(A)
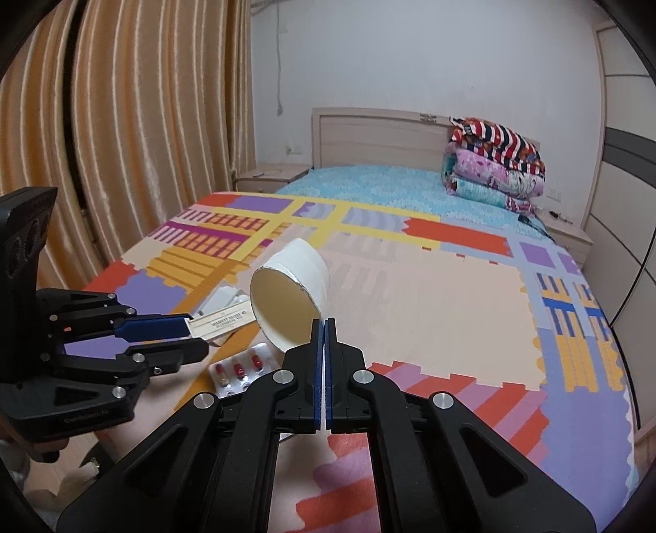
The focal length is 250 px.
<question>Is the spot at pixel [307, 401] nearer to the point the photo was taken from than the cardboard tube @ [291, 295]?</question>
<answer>yes</answer>
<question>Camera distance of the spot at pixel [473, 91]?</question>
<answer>1235 millimetres</answer>
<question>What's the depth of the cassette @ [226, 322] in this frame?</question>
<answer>164 millimetres</answer>
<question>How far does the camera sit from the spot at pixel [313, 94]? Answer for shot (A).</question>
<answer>1684 millimetres</answer>
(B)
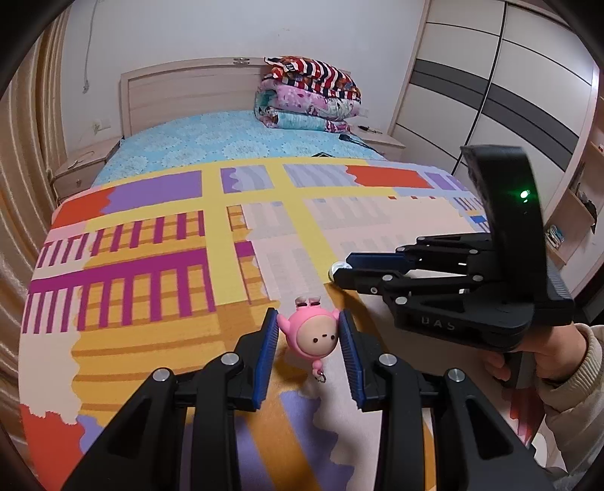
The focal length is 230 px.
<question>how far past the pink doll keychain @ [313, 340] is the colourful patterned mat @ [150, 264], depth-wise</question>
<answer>60 millimetres</answer>
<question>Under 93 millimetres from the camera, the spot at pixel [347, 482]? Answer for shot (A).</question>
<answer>no</answer>
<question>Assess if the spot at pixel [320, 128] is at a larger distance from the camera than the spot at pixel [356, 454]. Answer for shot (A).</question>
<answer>yes</answer>
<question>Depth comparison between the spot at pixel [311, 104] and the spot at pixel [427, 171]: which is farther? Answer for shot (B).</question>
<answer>the spot at pixel [311, 104]</answer>
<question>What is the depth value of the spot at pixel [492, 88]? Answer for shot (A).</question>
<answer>1155 millimetres</answer>
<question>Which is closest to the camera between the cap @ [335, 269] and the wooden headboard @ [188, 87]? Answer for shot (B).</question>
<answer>the cap</answer>
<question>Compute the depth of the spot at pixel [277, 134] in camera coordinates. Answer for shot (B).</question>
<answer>1173 millimetres</answer>
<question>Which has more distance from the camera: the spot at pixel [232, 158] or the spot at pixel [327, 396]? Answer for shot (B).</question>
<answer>the spot at pixel [232, 158]</answer>
